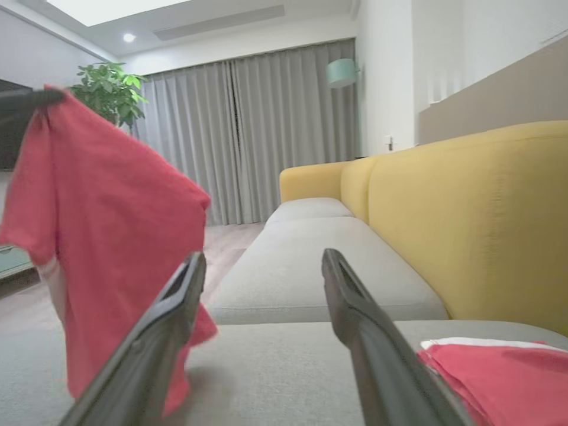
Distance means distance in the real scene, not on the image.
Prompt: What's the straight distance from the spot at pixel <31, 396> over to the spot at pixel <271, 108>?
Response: 380.2 cm

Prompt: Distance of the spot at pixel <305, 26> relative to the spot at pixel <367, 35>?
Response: 99.3 cm

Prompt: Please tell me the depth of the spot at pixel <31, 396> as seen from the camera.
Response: 32.0 cm

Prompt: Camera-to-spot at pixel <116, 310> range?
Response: 23.9 cm

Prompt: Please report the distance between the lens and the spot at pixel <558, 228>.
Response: 52.8 cm

